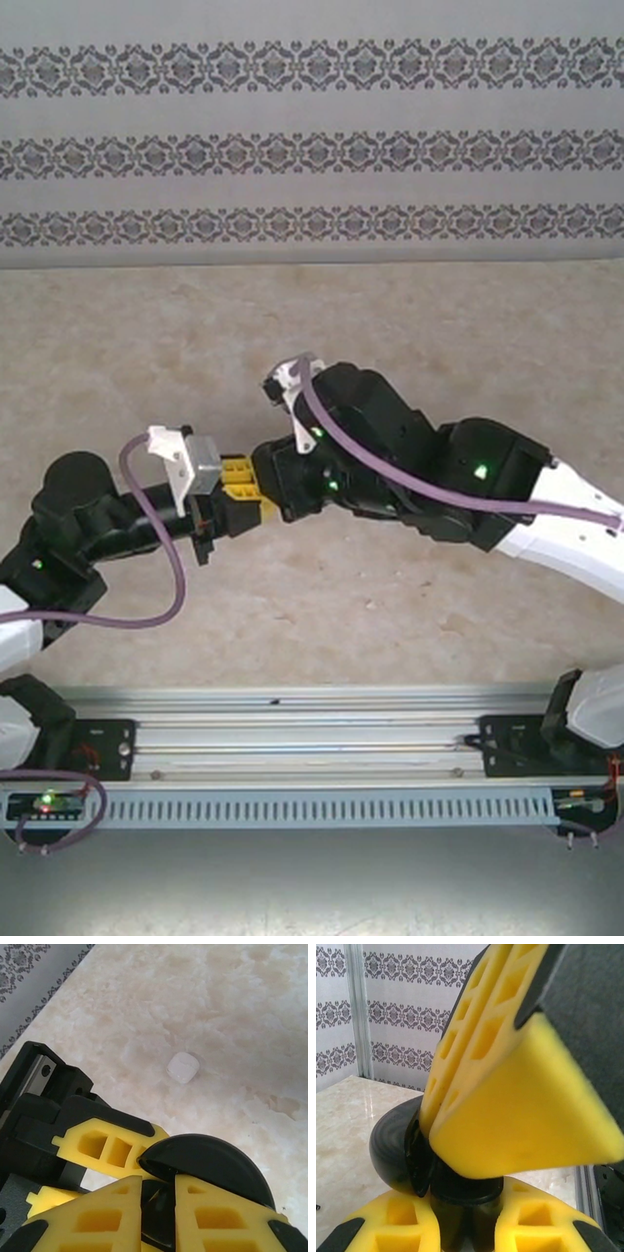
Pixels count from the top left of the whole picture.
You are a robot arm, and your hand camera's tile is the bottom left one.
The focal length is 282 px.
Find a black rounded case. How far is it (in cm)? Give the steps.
Pixel: (214, 1163)
Edge pixels: (149, 1148), (264, 1178)
Apparent size = √((264 − 149)² + (1178 − 1148)²) = 119 px
Real size ≈ 3.9 cm
Depth = focal length × real size ÷ apparent size = 282 × 3.9 ÷ 119 = 9.2 cm
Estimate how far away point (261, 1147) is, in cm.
37.3
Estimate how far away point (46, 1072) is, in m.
0.144
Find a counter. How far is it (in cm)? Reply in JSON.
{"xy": [286, 995], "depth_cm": 44.2}
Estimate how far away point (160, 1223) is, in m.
0.092
